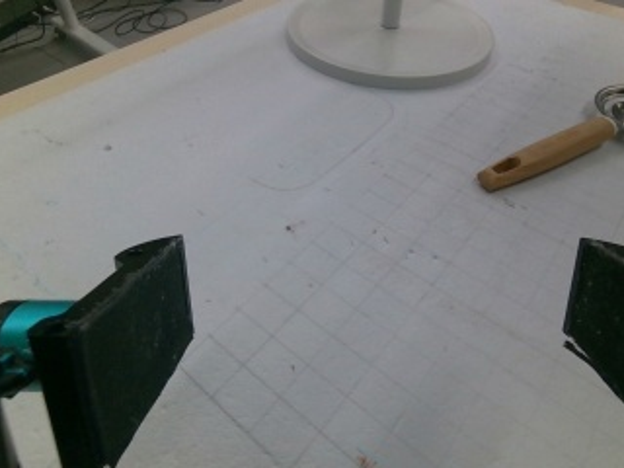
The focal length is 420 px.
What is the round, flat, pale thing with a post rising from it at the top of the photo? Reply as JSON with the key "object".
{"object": "round base of a stand"}
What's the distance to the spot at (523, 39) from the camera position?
Looks like 16.9 inches.
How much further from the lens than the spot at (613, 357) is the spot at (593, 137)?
Around 8.3 inches deeper.
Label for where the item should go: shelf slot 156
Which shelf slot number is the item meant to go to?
The item should go to shelf slot 156.
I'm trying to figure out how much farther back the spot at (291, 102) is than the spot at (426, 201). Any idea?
Around 3.0 inches, I think.
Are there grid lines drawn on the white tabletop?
Yes, there are faint grid lines on the white surface.
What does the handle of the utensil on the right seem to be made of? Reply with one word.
Wood
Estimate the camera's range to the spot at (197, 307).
About 8.8 inches from the camera.
